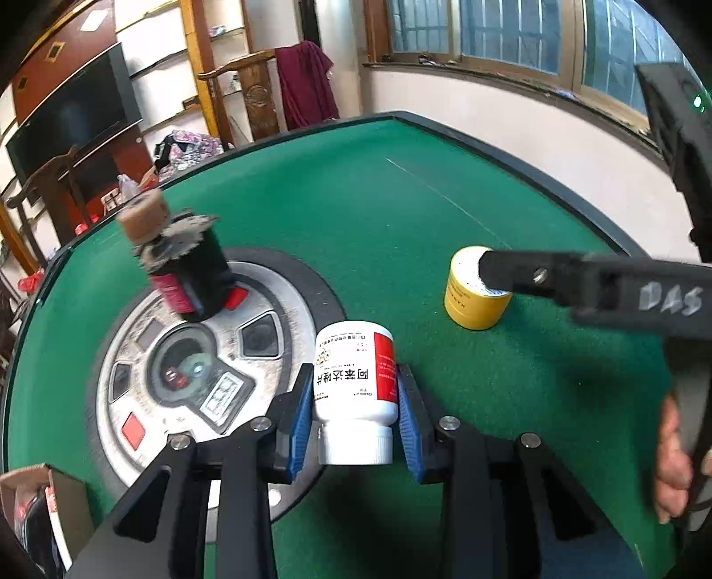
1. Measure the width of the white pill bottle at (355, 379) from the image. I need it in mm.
32
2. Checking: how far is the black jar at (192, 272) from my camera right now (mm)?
148
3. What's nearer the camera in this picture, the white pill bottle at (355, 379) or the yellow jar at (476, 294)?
white pill bottle
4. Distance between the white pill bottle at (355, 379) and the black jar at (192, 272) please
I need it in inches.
5
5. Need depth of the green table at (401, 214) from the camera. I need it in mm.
235
